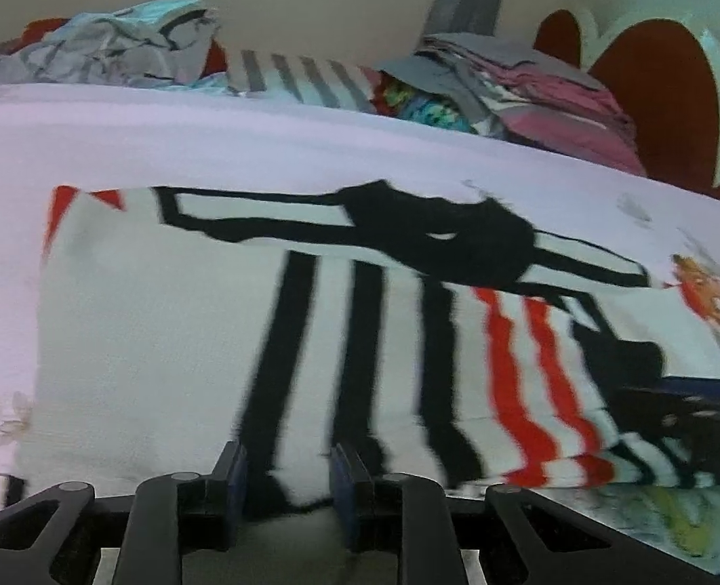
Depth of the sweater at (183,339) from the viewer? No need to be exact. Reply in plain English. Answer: That's 21 centimeters.
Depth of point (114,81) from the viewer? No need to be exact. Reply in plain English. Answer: That's 99 centimeters.
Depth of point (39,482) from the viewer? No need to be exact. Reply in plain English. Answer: That's 14 centimeters.
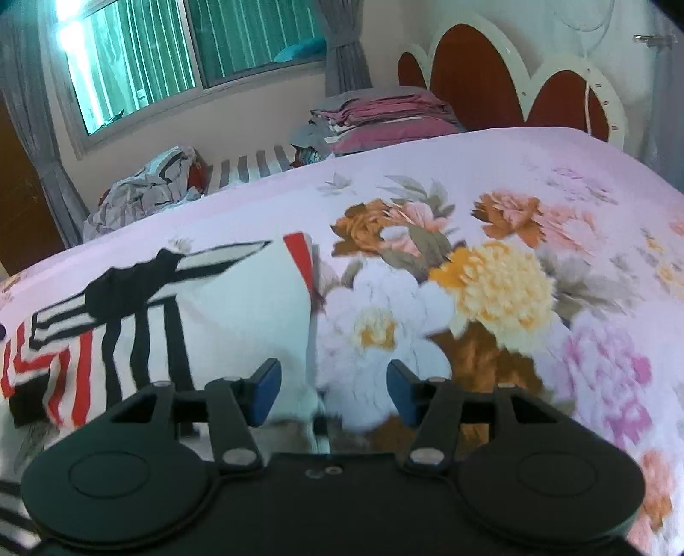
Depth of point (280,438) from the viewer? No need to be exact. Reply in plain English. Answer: That's 17 centimeters.
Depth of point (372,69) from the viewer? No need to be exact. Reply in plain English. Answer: That's 149 centimeters.
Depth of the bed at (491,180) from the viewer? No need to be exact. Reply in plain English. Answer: That's 37 centimeters.
